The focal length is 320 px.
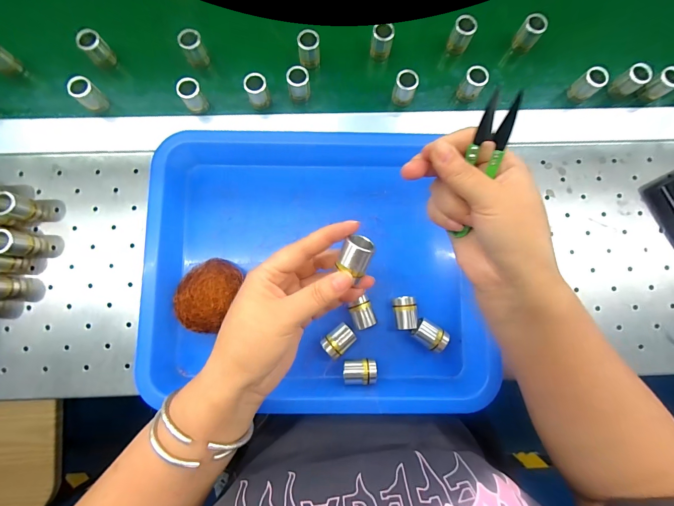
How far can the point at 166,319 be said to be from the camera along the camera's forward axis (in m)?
0.30

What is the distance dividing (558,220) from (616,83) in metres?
0.17

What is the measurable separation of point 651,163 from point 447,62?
0.25 m

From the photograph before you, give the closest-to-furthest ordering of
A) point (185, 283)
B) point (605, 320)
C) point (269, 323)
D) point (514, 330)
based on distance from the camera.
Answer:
point (269, 323), point (514, 330), point (185, 283), point (605, 320)

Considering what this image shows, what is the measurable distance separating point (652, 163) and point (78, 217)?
2.015ft

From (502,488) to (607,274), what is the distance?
250mm

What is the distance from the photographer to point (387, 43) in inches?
13.71

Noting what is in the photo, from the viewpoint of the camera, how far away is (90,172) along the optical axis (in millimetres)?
328

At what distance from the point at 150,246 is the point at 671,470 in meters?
0.43

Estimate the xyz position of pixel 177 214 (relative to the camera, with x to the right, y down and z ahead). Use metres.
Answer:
(-0.157, -0.038, 0.312)

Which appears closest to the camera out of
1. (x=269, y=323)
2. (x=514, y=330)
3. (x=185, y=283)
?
(x=269, y=323)

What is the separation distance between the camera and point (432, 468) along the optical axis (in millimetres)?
214

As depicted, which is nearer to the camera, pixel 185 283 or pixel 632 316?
pixel 185 283

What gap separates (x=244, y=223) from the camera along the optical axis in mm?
330

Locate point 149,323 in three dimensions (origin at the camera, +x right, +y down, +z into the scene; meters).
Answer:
(-0.168, 0.063, 0.284)

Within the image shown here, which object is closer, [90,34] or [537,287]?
[537,287]

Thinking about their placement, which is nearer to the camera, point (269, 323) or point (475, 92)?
point (269, 323)

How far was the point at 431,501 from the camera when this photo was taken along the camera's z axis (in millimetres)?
195

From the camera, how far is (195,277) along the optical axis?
0.29 m

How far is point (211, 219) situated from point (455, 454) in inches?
11.58

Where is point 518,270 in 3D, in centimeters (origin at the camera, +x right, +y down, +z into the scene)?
(11.5, 1.1, 20.2)

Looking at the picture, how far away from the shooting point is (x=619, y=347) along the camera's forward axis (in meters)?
0.32

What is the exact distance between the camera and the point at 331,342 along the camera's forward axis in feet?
0.97
